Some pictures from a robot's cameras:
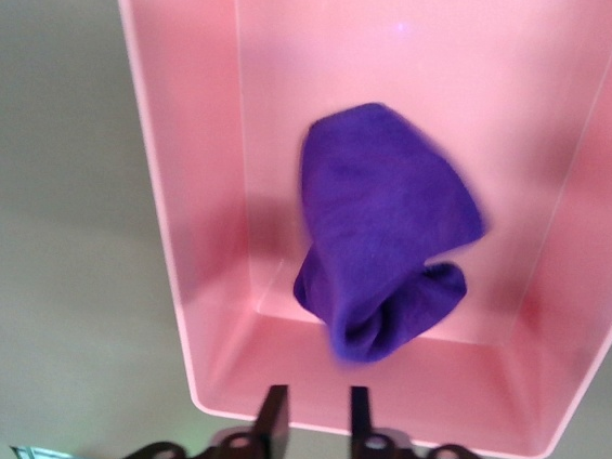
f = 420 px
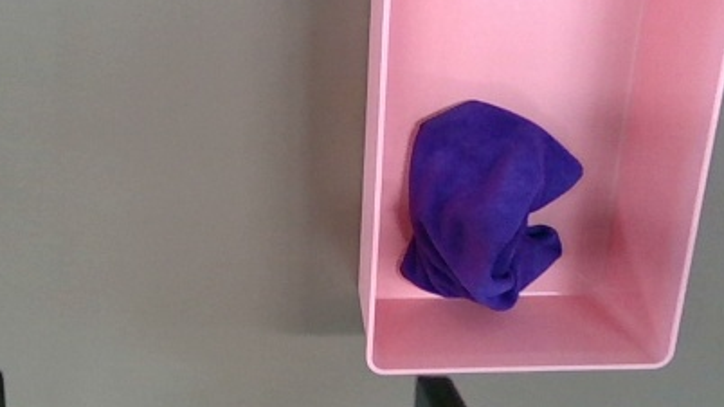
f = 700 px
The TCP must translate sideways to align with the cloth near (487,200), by 188mm to the right.
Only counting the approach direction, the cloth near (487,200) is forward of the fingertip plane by 375mm.
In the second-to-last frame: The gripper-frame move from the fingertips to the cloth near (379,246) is 30mm to the right, 57mm up and 97mm forward.
